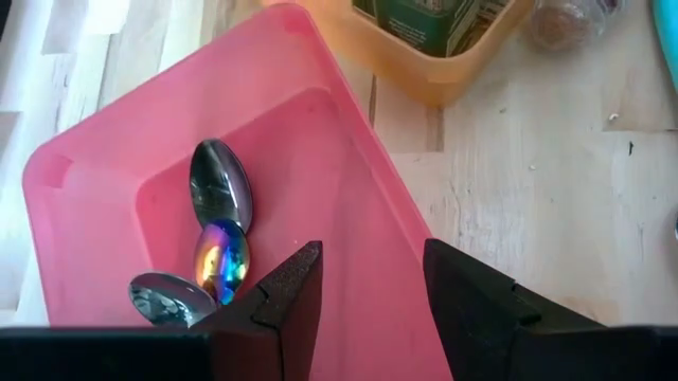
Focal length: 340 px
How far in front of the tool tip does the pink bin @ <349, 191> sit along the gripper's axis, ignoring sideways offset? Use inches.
4.3 in
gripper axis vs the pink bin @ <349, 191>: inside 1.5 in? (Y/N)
Y
